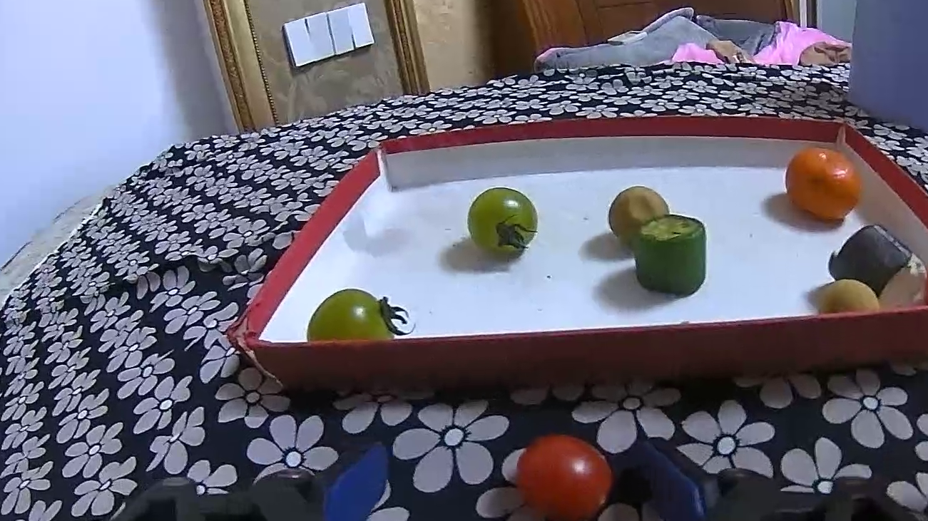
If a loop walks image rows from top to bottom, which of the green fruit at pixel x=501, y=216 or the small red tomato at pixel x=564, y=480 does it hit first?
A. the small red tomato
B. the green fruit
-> B. the green fruit
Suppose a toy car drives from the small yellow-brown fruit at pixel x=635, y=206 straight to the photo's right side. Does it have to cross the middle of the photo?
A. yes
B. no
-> B. no
